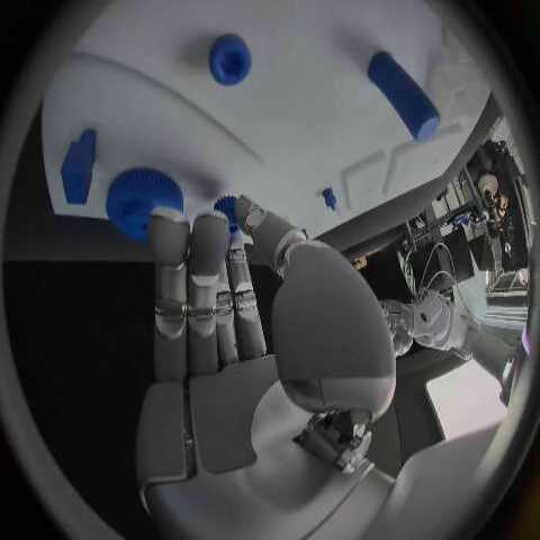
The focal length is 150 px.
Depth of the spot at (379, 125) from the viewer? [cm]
7.9
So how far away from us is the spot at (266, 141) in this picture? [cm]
8.0
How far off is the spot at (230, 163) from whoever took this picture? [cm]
9.6
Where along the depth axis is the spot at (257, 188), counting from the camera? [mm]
130
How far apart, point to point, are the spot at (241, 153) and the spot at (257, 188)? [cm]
4.0
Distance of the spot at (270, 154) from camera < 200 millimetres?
Yes.
